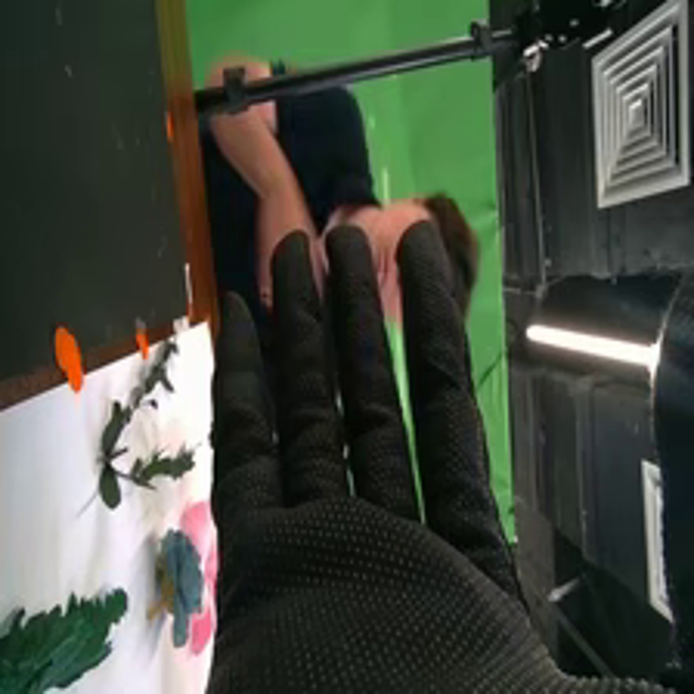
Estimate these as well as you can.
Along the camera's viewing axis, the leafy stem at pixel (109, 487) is 0.2 m out.
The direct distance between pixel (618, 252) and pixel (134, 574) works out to 2.1 m.
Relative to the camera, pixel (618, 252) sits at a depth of 1.7 m.
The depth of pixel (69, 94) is 0.2 m.
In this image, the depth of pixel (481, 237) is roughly 1.4 m.
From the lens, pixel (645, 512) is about 1.6 m away.
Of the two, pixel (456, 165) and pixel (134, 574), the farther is pixel (456, 165).
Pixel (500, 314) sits 1.4 m from the camera.
